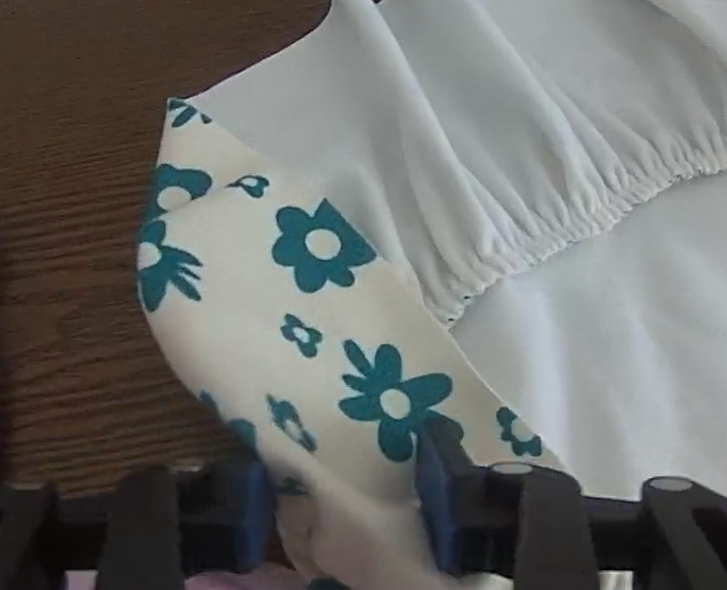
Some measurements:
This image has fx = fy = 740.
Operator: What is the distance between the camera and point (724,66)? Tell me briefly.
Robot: From the lens, point (724,66) is about 219 millimetres away.
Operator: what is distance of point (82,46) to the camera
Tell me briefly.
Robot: The depth of point (82,46) is 259 millimetres.
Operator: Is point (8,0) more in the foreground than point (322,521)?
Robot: no
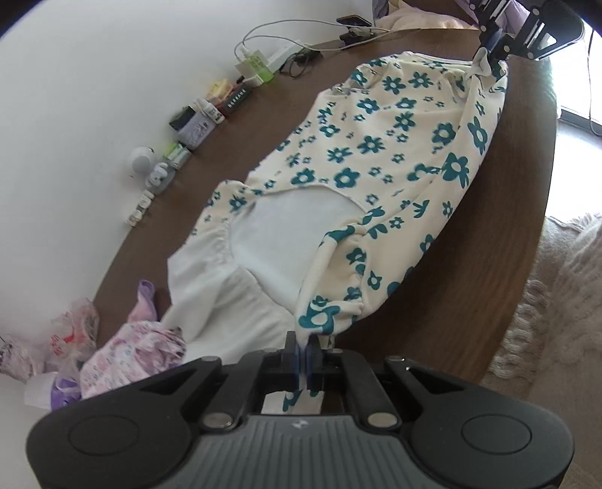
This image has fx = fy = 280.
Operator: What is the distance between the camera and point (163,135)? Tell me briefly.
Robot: From the lens, point (163,135) is about 624 millimetres away.
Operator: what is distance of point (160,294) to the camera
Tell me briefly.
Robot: The depth of point (160,294) is 414 millimetres.
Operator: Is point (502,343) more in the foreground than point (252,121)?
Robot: yes
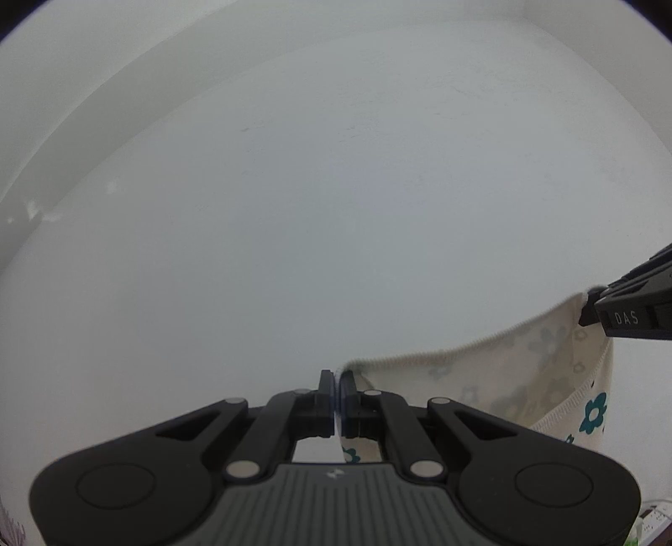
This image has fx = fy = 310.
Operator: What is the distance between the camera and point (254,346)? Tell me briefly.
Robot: From the lens, point (254,346) is about 612 millimetres away.
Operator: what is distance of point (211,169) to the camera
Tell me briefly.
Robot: The depth of point (211,169) is 742 millimetres.
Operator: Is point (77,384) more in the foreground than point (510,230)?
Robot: no
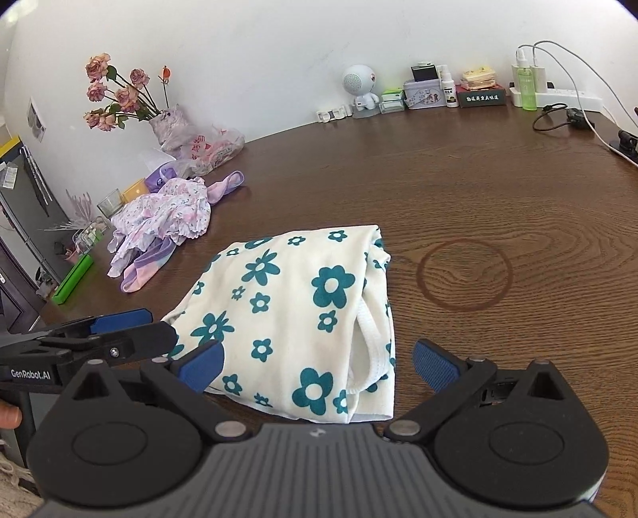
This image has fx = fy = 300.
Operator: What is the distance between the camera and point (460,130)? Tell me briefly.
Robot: From the lens, point (460,130) is about 415 millimetres away.
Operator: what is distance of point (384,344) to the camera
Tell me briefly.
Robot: The depth of point (384,344) is 166 millimetres.
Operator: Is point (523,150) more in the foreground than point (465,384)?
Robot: no
